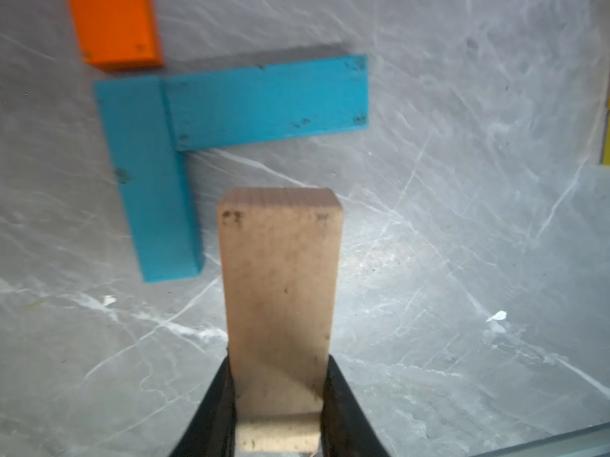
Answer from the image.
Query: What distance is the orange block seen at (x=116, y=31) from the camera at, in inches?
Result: 3.7
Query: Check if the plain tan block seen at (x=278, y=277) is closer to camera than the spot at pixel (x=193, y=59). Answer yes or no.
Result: yes
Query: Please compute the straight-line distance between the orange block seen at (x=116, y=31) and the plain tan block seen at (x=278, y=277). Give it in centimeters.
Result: 11.5
